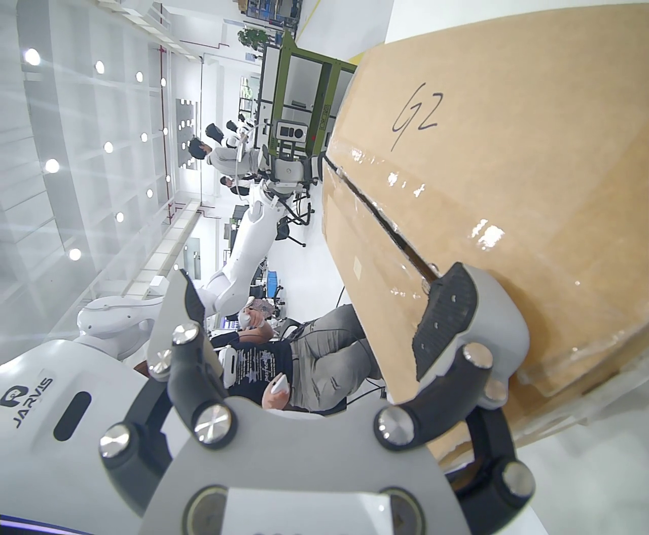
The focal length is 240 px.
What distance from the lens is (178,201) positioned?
19.947 ft

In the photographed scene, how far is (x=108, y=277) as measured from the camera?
4.57 meters

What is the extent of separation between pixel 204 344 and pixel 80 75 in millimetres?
6019

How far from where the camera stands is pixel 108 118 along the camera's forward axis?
13.803 ft

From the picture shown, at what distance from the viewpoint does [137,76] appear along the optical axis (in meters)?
4.67

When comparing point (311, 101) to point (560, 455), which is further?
point (311, 101)

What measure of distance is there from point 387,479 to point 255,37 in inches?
243.60

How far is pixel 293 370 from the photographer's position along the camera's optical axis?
1049mm

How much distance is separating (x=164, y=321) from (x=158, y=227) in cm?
688.4

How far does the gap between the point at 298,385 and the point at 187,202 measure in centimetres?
634.1

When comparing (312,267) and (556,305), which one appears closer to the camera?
(556,305)

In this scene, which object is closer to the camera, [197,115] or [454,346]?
[454,346]

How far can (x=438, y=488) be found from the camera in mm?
47

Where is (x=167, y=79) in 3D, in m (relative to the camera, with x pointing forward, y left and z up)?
(5.216, 3.502, 4.183)

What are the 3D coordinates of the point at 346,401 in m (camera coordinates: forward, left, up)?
(0.953, -0.108, -0.561)

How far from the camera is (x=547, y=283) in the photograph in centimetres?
7.6

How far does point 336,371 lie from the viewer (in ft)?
2.97

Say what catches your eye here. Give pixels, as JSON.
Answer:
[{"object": "cardboard box", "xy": [506, 178]}]
